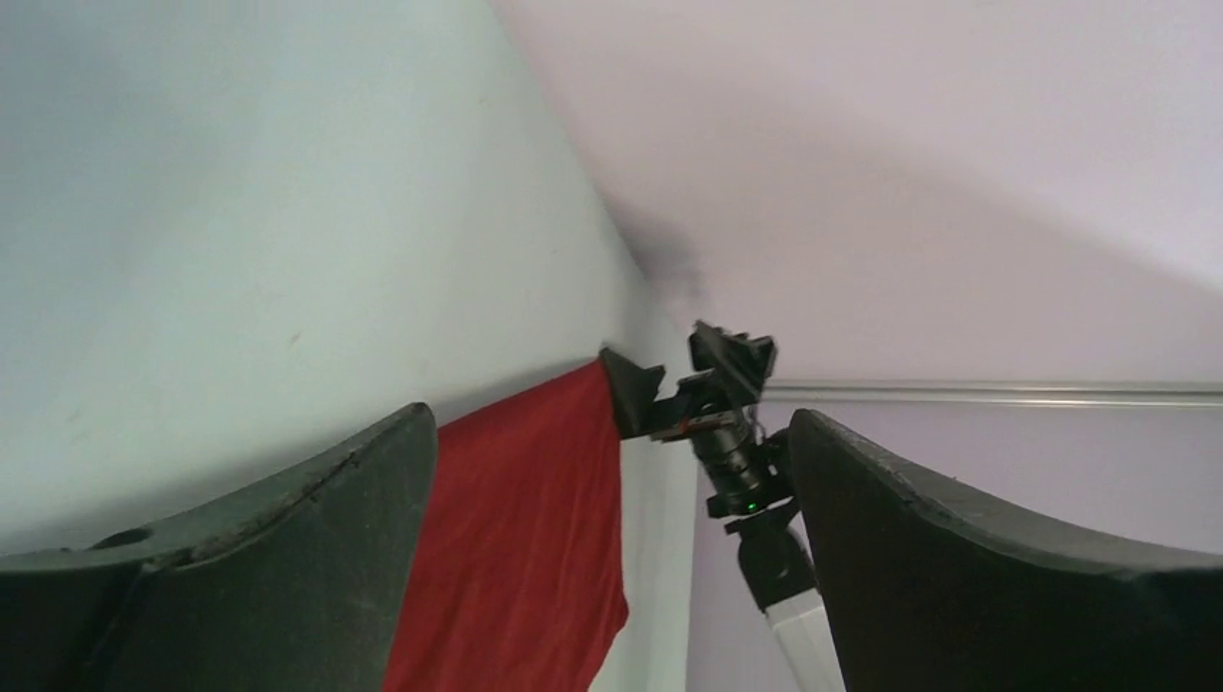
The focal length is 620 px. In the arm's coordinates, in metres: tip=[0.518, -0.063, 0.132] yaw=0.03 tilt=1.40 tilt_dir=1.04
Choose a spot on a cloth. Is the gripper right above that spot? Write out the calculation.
Cloth: pixel (515, 606)
Spot straight below the gripper: (230, 421)
Error right in the picture ≈ 0.197 m
Error up in the picture ≈ -0.109 m
Picture right, in the arm's axes = (cos(yaw), sin(yaw)) = (cos(0.03), sin(0.03)) = (1.000, 0.030)
Picture up, in the arm's axes = (-sin(yaw), cos(yaw)) = (-0.030, 1.000)
Move = error right × picture right + error up × picture up = 0.197 × (1.000, 0.030) + (-0.109) × (-0.030, 1.000) = (0.200, -0.103) m
Target = tip + move = (0.518, -0.063) + (0.200, -0.103) = (0.718, -0.166) m
Length of the move = √(0.200² + (-0.103)²) = 0.225 m
Lined up (within 0.02 m)? 0.225 ≥ 0.02, so no
